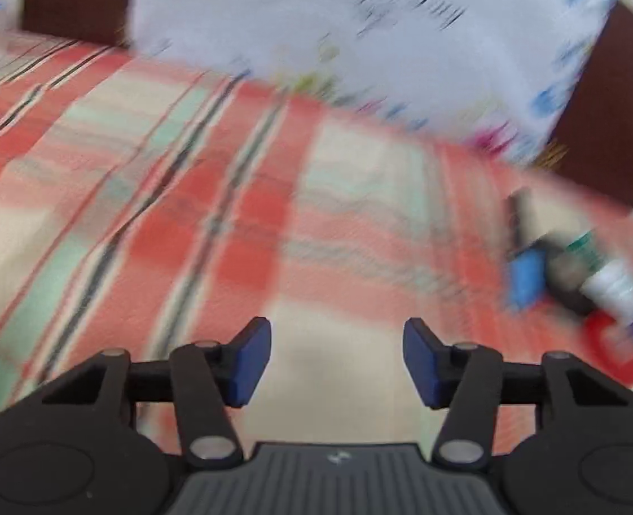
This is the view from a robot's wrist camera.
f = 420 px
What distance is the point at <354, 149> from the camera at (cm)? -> 35.6 cm.
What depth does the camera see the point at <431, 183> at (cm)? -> 35.4 cm.
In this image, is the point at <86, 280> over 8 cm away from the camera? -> Yes.
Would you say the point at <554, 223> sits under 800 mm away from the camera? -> Yes.
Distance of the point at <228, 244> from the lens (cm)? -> 24.5 cm.
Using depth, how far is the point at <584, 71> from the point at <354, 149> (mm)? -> 283 mm.
